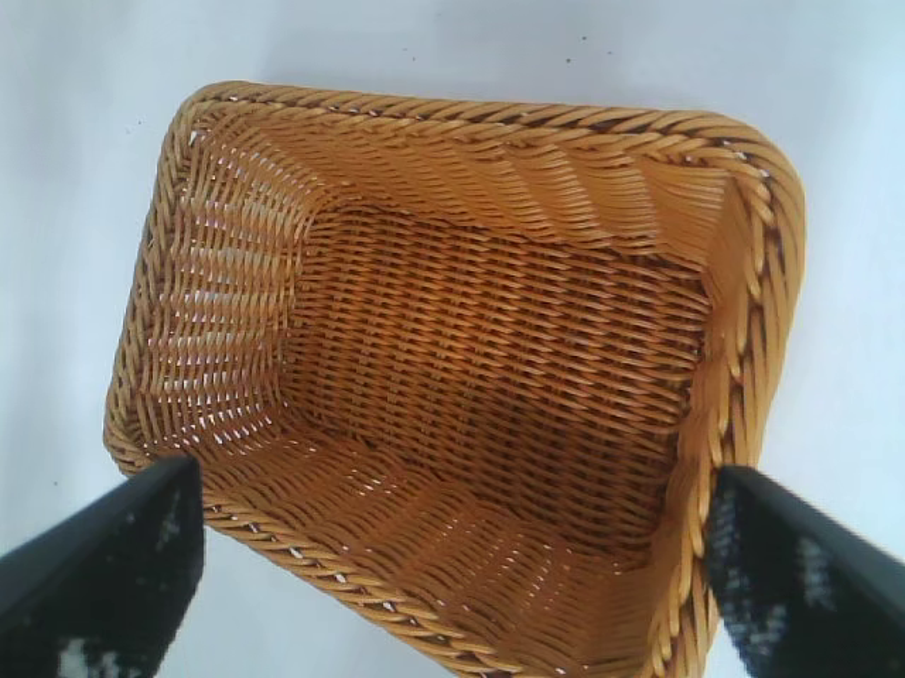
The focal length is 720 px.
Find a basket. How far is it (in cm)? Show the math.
Position in the image: (481, 112)
Endpoints: (390, 631), (506, 103)
Size in the image = √((506 − 390)² + (631 − 103)²) = 541 px
Real size ≈ 18.2 cm
Depth = focal length × real size / size in the image = 720 × 18.2 / 541 = 24.2 cm
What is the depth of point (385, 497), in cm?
31.5
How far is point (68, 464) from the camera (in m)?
0.509
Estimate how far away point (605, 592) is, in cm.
26.4
